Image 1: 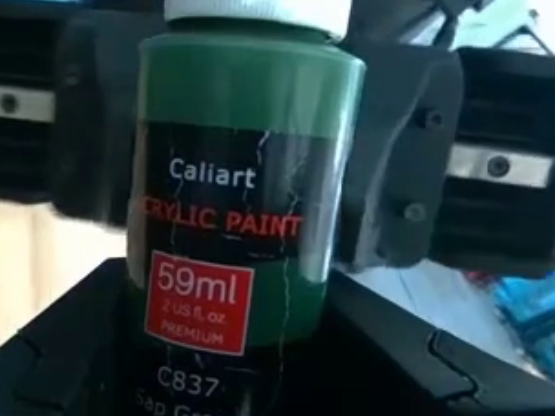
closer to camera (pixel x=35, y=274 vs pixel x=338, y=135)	pixel x=338, y=135
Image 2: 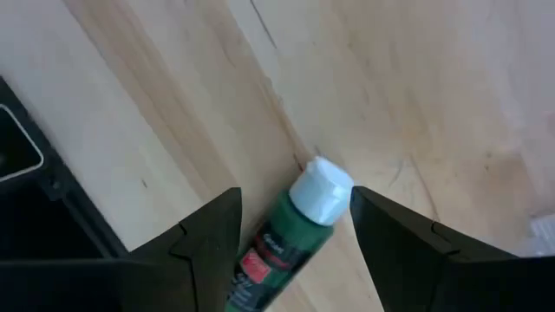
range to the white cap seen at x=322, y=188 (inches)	5
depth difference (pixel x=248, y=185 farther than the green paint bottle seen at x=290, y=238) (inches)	1
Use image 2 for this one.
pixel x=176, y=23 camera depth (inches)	6
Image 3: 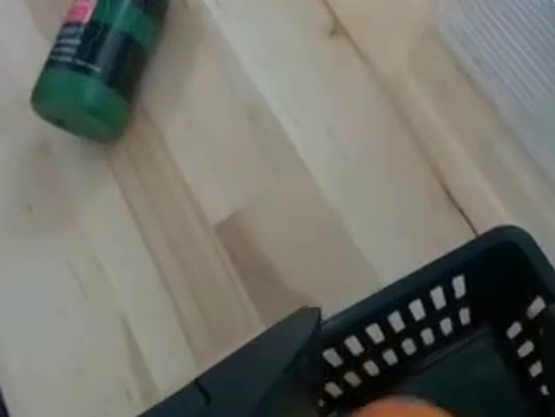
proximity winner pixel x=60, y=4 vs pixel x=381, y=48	pixel x=381, y=48
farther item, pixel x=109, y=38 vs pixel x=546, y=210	pixel x=109, y=38
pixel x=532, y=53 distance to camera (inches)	9
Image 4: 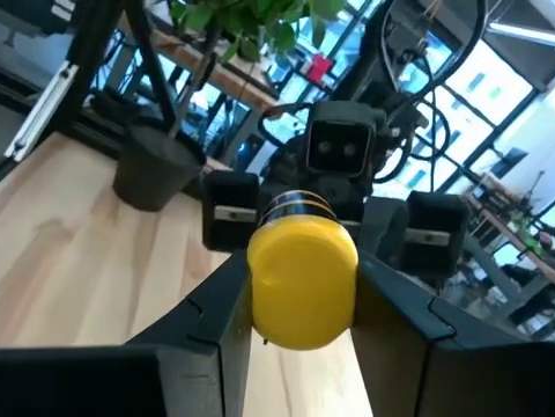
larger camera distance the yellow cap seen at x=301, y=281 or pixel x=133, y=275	pixel x=133, y=275
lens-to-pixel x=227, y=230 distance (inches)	11
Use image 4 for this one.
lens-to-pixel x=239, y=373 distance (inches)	3
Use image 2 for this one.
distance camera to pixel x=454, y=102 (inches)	5
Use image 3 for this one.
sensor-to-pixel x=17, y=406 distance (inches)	9
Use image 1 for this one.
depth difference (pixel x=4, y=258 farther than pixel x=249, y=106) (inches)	16
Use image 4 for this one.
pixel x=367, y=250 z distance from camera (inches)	9
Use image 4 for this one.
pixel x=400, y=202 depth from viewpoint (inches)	10
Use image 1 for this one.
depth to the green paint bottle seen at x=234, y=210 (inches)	3
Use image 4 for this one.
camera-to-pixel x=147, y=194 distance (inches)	20
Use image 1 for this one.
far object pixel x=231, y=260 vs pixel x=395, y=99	pixel x=395, y=99
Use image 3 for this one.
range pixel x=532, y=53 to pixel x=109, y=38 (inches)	7
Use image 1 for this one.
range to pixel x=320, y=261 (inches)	3
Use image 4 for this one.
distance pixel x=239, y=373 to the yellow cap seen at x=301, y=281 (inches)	1
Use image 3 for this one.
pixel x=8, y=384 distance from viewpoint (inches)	9
